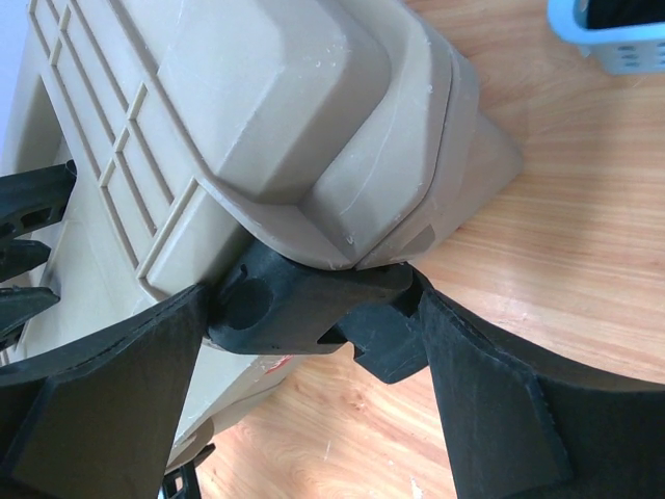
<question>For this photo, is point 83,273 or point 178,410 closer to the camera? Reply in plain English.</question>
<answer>The closer one is point 178,410.</answer>
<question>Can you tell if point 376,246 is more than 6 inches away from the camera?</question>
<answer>No.</answer>
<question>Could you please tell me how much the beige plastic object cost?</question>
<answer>Sorry, the photo can't show its price.</answer>
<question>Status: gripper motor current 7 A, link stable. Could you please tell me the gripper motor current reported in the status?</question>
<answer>The reported gripper motor current is 7 A.</answer>
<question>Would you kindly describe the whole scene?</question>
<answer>A large beige plastic object with raised ridges fills much of the view, with black parts attached to it or beside it. Two dark gripper fingers reach in from the bottom, near a black piece on its edge. A light wood-grain surface lies beneath, and part of a light blue container shows in the top right corner.</answer>
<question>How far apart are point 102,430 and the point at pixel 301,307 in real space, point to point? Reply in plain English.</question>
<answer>Just about 2.2 inches.</answer>
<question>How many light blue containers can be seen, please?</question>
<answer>Just one.</answer>
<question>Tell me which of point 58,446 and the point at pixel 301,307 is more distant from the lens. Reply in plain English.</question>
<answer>The point at pixel 301,307 is more distant.</answer>
